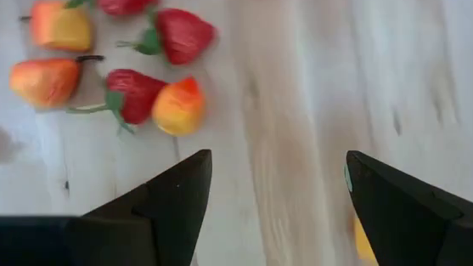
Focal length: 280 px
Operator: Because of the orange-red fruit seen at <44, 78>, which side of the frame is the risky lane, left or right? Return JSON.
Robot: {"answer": "left"}
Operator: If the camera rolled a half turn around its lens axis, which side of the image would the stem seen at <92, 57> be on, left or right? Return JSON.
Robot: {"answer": "right"}
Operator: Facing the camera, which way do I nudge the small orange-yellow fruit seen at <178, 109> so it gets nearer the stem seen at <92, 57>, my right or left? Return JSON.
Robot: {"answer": "right"}
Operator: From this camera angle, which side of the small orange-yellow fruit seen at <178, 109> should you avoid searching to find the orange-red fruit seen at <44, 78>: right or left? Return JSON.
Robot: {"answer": "right"}
